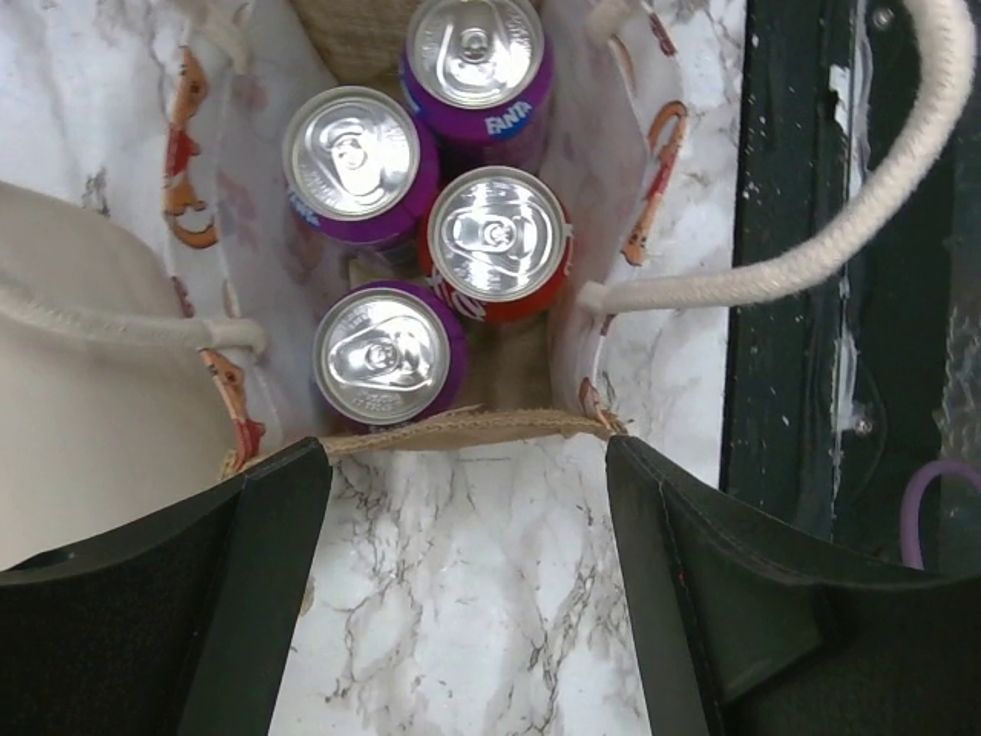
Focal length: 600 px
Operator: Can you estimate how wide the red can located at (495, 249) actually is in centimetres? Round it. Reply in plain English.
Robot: A gripper closing on the red can located at (495, 249) needs an opening of about 6 centimetres.
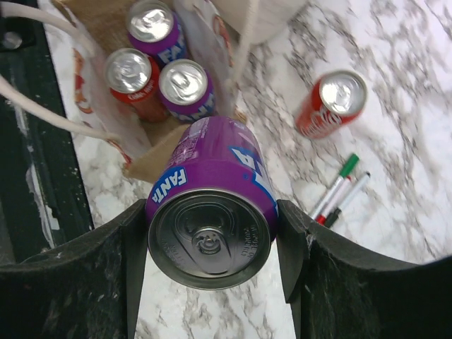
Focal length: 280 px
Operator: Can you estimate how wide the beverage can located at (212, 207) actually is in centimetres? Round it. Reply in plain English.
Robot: A gripper closing on the beverage can located at (212, 207) needs an opening of about 6 centimetres.
